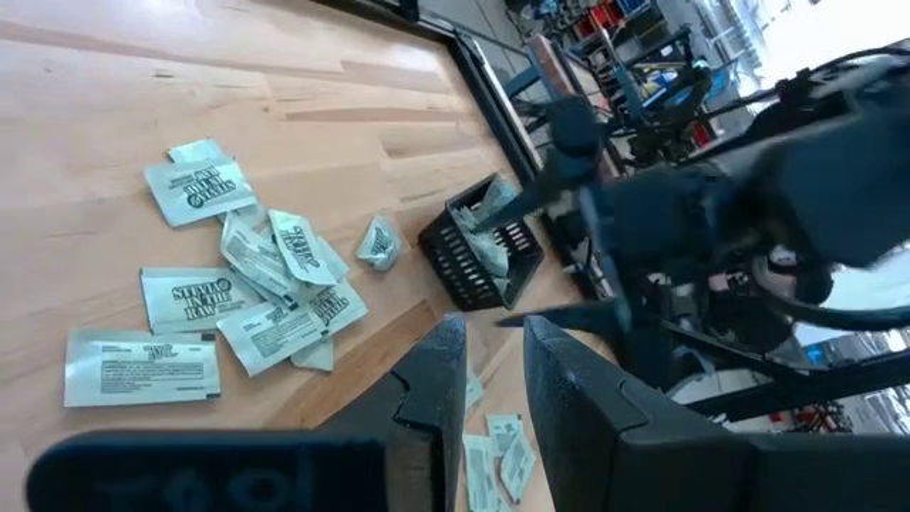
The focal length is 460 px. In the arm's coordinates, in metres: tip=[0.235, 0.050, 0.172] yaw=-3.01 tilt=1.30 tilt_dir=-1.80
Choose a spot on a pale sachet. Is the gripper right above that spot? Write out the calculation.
Pale sachet: at (131, 367)
Going straight down, the gripper lands at: (144, 497)
Offset right in the picture: about -0.030 m
Offset up in the picture: about 0.048 m
Picture right, in the arm's axes = (cos(yaw), sin(yaw)) = (cos(-3.01), sin(-3.01)) = (-0.991, -0.131)
Picture up, in the arm's axes = (-sin(yaw), cos(yaw)) = (0.131, -0.991)
Move = offset right * picture right + offset up * picture up = -0.030 * (-0.991, -0.131) + 0.048 * (0.131, -0.991) = (0.036, -0.044) m
New position = tip + move = (0.235, 0.050) + (0.036, -0.044) = (0.271, 0.006) m
Distance to move = sqrt(0.036^2 + (-0.044)^2) = 0.057 m
Lined up (within 0.02 m)? 0.057 >= 0.02, so no
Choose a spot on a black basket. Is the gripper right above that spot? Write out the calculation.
Black basket: at (465, 278)
Going straight down, the gripper lands at: (144, 497)
Offset right in the picture: about 0.174 m
Offset up in the picture: about 0.226 m
Picture right, in the arm's axes = (cos(yaw), sin(yaw)) = (cos(-3.01), sin(-3.01)) = (-0.991, -0.131)
Picture up, in the arm's axes = (-sin(yaw), cos(yaw)) = (0.131, -0.991)
Move = offset right * picture right + offset up * picture up = 0.174 * (-0.991, -0.131) + 0.226 * (0.131, -0.991) = (-0.143, -0.247) m
New position = tip + move = (0.235, 0.050) + (-0.143, -0.247) = (0.092, -0.197) m
Distance to move = sqrt((-0.143)^2 + (-0.247)^2) = 0.285 m
Lined up (within 0.02 m)? 0.285 >= 0.02, so no
